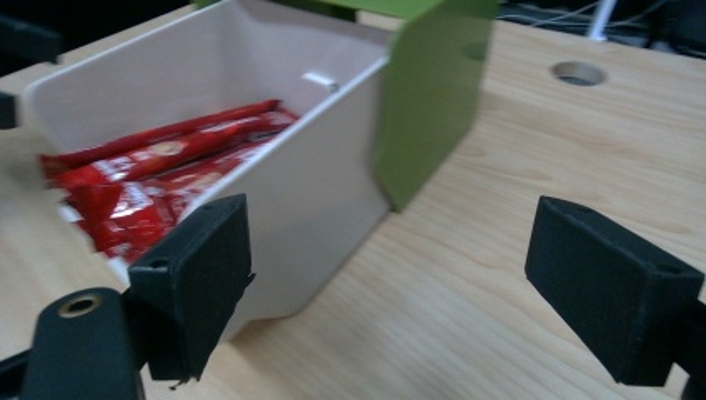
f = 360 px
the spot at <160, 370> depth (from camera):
0.07 metres
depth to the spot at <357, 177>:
0.18 metres
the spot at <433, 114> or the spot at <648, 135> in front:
the spot at <433, 114>
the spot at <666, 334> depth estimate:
0.06 metres
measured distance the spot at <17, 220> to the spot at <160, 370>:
0.29 metres
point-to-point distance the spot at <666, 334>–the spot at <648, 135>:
0.30 metres
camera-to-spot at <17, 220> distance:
0.27 metres
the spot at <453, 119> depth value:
0.26 metres
